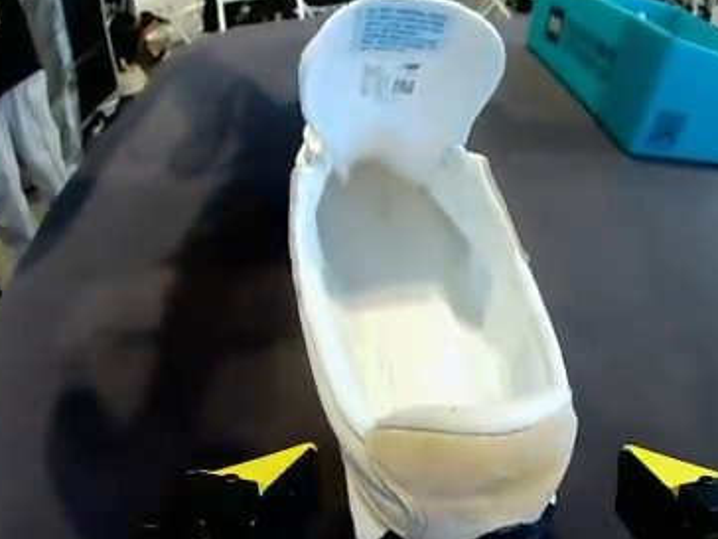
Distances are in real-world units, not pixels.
The direct distance between the point at (659, 447) and the point at (421, 129) works out to 20.4 cm.
The direct distance between the point at (450, 443) and the point at (620, 81) works out to 43.6 cm.
The direct distance between the point at (610, 68) and the point at (166, 186) works out to 47.5 cm.
Ranking the point at (450, 443) and the point at (659, 447) by depth, the farther comes out as the point at (659, 447).
The point at (166, 186) has a depth from the camera of 36.7 cm.
The point at (421, 129) appears at a camera distance of 16.1 cm.
In this image, the depth of the point at (620, 81) is roughly 34.6 cm.
